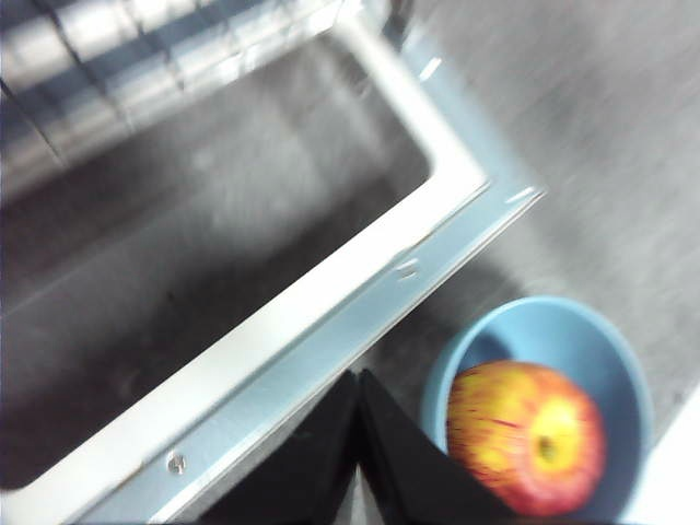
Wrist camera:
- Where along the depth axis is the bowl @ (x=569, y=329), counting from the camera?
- Roughly 10.2 in
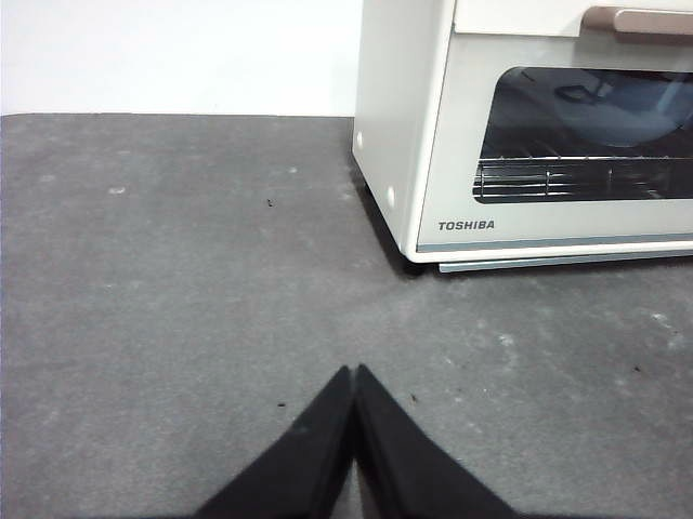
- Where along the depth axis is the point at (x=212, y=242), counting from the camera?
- Roughly 15.9 in
